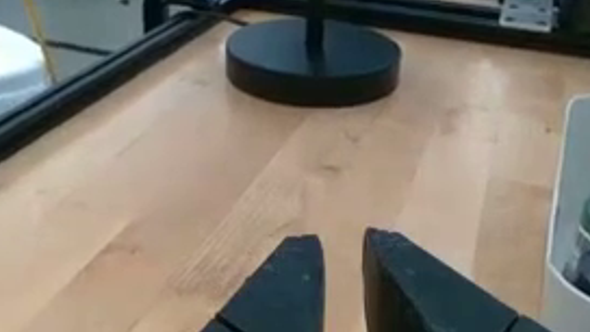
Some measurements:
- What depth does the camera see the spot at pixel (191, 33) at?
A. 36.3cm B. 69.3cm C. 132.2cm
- B
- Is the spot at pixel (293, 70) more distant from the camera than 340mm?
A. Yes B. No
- A
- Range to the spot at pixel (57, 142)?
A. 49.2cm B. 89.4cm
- A
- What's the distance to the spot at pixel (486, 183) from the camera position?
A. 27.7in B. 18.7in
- B
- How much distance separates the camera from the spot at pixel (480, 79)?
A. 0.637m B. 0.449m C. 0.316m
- A
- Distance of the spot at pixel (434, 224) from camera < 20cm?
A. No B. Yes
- A
